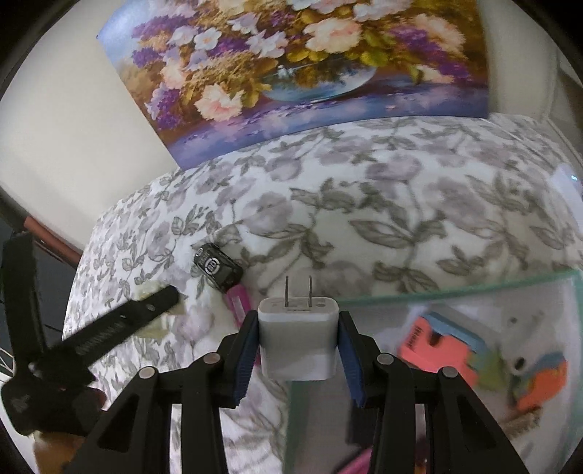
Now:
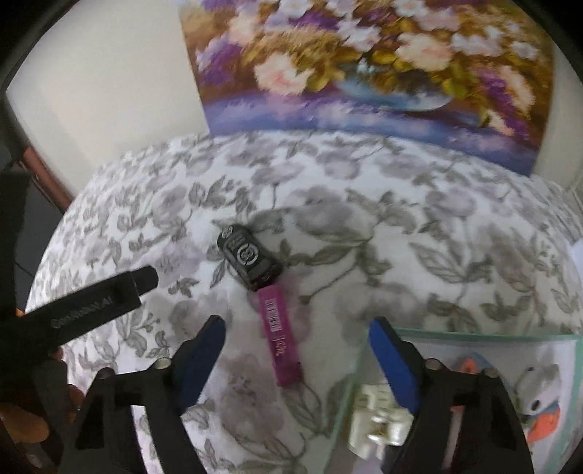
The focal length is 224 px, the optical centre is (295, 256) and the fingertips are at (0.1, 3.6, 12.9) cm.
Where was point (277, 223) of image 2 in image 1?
[235, 234]
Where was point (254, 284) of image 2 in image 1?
[222, 288]
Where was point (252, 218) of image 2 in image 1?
[216, 236]
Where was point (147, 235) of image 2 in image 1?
[146, 269]
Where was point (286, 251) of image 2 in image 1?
[246, 256]
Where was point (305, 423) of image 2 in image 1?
[279, 397]
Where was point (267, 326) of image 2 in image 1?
[236, 319]
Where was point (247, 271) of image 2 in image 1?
[214, 279]
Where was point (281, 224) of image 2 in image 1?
[238, 234]
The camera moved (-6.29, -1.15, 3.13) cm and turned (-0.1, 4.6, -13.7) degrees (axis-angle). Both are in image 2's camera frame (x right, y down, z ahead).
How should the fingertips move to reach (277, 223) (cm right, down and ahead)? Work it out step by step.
Match in image 1: (235, 234)
Lens distortion: small
Without the rotation = (235, 234) rotated by (0.1, -4.6, 13.7) degrees = (223, 217)
Disparity in x = 223 - 277 = -54 px
Pixels from centre = 223 - 295 = -72 px
Depth = (focal length * move right - pixels from centre * move ahead) / disparity = (224 * (-6.29) - (-72) * 3.13) / (-54) = (-1408.96 - (-225.36)) / (-54) = -1183.6 / (-54) = 21.9 cm
Right of the camera = (x - centre x) * depth / focal length = (277 - 295) * 21.9 / 224 = -1.8 cm
Down from the camera = (y - centre y) * depth / focal length = (223 - 256) * 21.9 / 224 = -3.2 cm
Offset = (right, down, depth) - fingertips = (-1.8, -3.2, 21.9) - (0.1, 3.6, 12.9) = (-1.9, -6.8, 9.0) cm
Between the fingers? no
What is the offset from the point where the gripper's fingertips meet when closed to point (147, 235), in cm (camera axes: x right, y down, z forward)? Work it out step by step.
Match in image 1: (146, 269)
Lens distortion: too large to triangulate
Estimated depth ~ 25.1 cm
Right of the camera ~ -19.7 cm
Down from the camera ~ -2.9 cm
Offset = (right, down, depth) - fingertips = (-19.7, -2.9, 25.1) - (0.1, 3.6, 12.9) = (-19.8, -6.5, 12.2) cm
Between the fingers? no
